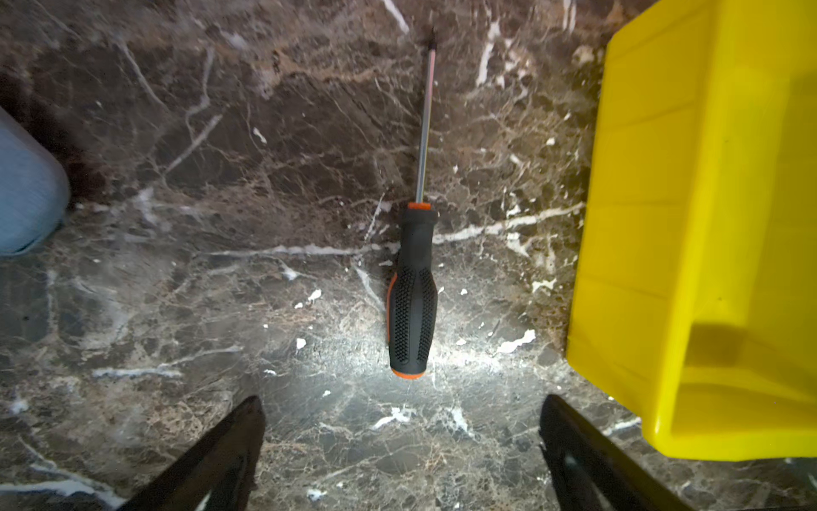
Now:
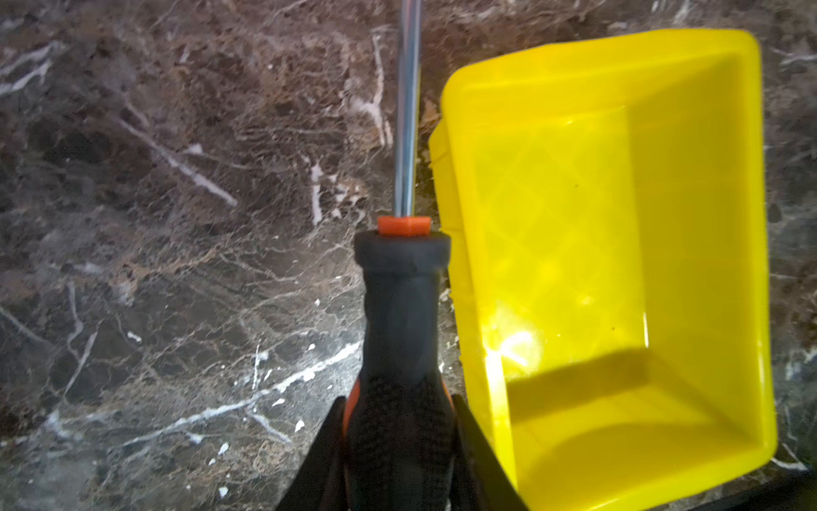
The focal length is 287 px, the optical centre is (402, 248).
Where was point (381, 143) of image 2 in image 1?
[562, 25]
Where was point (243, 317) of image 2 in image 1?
[378, 157]
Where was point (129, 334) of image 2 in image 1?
[255, 130]
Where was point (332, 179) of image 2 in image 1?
[507, 44]
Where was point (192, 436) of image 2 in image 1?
[286, 269]
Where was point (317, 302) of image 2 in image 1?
[455, 168]
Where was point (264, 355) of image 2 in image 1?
[387, 207]
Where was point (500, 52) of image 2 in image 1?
out of view
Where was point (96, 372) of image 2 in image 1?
[207, 161]
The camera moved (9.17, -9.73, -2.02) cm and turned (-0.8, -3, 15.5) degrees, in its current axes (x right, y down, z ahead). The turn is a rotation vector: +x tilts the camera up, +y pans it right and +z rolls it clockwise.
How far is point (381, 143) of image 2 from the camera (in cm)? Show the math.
Match in image 1: (562, 25)
Lens distortion: small, but non-square pixels can throw off triangulation
Depth ≈ 20.6 cm
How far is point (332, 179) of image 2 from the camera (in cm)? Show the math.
Match in image 1: (507, 44)
Lens distortion: small, but non-square pixels can throw off triangulation
Depth ≈ 20.3 cm
